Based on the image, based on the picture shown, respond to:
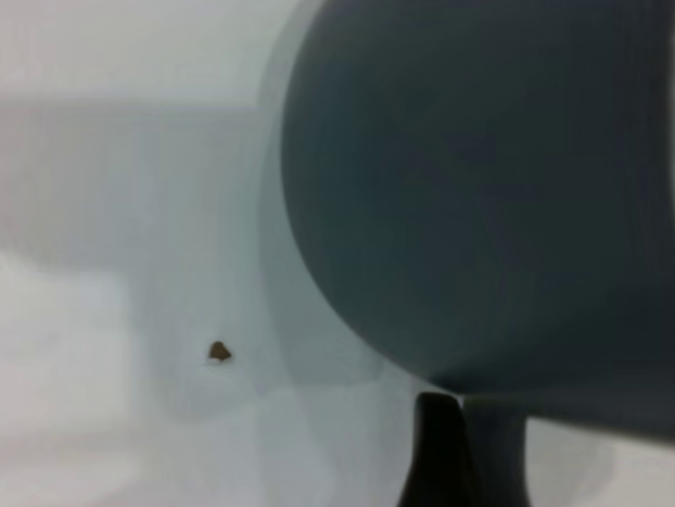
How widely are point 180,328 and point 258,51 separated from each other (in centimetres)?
7.1

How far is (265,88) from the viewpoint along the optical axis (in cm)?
16.8

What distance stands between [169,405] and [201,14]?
94 millimetres

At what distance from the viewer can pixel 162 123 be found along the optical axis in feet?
0.511

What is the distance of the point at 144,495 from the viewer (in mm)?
158

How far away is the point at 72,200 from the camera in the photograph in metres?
0.149

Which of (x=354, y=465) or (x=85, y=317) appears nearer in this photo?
(x=85, y=317)

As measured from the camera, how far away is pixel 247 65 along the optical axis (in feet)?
0.541

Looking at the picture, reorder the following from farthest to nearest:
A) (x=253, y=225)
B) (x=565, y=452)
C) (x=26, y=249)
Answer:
(x=565, y=452), (x=253, y=225), (x=26, y=249)

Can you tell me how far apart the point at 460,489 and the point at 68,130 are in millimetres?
112

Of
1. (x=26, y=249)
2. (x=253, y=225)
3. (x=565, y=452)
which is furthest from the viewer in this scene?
(x=565, y=452)

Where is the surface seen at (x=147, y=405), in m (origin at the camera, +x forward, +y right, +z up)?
(0.157, -0.045, -0.036)

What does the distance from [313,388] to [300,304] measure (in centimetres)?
2.3

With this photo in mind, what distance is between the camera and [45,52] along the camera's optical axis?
14.4 cm

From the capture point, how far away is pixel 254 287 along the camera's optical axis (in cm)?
16.7

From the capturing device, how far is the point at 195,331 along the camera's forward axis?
161mm

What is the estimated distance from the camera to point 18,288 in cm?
14.4

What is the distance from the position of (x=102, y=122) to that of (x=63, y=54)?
0.016m

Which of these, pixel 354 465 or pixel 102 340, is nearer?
pixel 102 340

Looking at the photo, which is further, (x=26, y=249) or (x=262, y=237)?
(x=262, y=237)

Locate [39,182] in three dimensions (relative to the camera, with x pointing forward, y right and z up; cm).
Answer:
(14.6, -6.5, 1.6)

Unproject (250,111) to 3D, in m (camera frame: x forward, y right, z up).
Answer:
(0.166, -0.022, 0.036)
